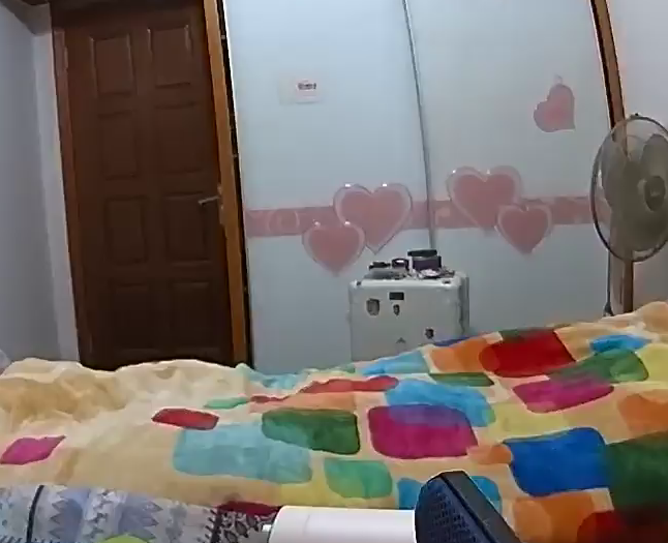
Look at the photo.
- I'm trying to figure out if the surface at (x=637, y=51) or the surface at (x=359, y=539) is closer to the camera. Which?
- The surface at (x=359, y=539), I think.
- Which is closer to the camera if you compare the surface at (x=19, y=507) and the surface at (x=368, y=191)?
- The surface at (x=19, y=507) is closest.
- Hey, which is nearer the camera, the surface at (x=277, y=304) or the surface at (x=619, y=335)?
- That's the surface at (x=619, y=335).
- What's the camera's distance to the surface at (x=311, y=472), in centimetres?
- Estimated at 79.7cm.
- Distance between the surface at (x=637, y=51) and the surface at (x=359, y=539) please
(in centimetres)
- The distance is about 219.2cm.
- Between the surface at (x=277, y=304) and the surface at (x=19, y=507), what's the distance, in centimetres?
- My estimate is 169.9cm.
